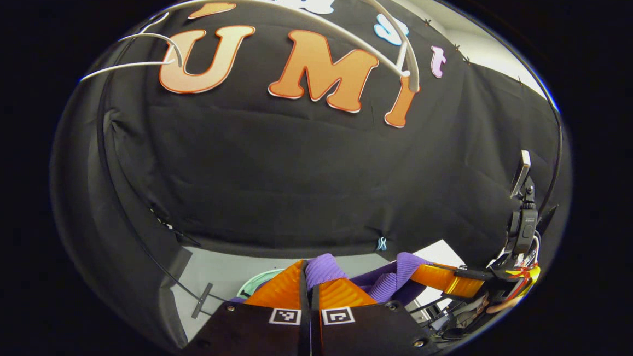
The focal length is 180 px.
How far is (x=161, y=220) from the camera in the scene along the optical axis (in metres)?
0.589

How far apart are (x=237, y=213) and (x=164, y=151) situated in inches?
18.19

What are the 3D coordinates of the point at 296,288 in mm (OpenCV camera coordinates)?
(-13, 83, 94)

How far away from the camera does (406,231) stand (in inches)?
45.01

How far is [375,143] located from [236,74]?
0.572 m

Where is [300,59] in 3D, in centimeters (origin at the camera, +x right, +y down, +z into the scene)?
(-4.4, -40.4, 40.7)

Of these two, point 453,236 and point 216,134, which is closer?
point 216,134

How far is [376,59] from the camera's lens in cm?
44.3

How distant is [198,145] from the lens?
51.5 centimetres

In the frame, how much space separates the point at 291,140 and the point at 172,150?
485mm

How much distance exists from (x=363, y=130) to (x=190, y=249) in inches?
44.12

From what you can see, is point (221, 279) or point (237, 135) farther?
point (221, 279)

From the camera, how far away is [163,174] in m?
0.557

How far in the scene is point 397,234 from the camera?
1.168m

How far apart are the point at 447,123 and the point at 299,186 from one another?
2.530 feet

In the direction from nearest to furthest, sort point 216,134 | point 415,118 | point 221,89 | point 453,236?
1. point 221,89
2. point 216,134
3. point 415,118
4. point 453,236

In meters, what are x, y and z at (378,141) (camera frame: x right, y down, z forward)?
(0.250, -0.167, 0.656)

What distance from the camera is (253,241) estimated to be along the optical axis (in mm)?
857

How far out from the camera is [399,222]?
1061mm

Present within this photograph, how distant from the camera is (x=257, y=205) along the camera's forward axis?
2.354 feet

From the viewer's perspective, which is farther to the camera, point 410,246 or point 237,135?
point 410,246

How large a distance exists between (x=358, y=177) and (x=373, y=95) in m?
0.388

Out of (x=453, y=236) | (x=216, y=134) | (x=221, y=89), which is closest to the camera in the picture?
(x=221, y=89)
